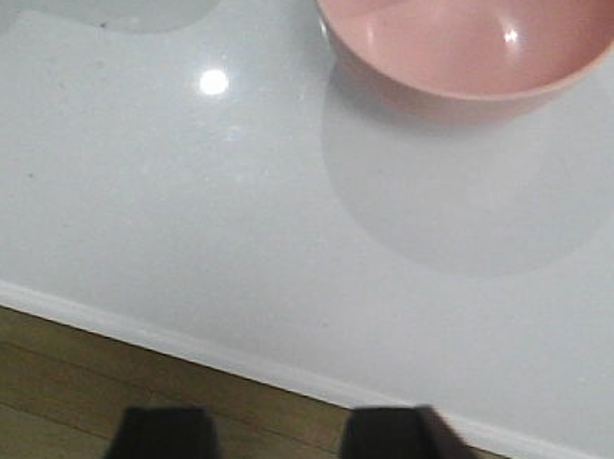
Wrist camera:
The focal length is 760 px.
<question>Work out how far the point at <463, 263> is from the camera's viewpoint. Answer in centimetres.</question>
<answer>33.7 centimetres</answer>
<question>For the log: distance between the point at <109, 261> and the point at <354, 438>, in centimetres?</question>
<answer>24.6 centimetres</answer>
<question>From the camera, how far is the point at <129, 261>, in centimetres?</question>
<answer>33.0 centimetres</answer>
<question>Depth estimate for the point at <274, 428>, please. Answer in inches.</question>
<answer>42.3 inches</answer>
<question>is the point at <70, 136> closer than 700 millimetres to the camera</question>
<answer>yes</answer>
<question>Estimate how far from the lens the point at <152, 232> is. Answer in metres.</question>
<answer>0.336 metres</answer>
